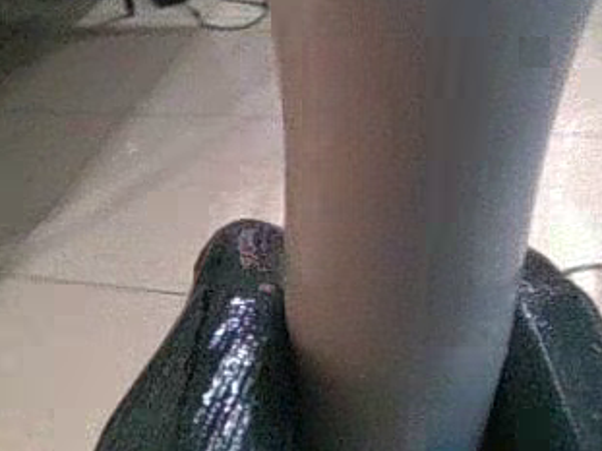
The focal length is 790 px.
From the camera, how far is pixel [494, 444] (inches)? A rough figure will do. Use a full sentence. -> In camera coordinates, pixel [494, 444] has a depth of 3 inches.
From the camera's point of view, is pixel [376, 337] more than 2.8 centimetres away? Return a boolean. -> True
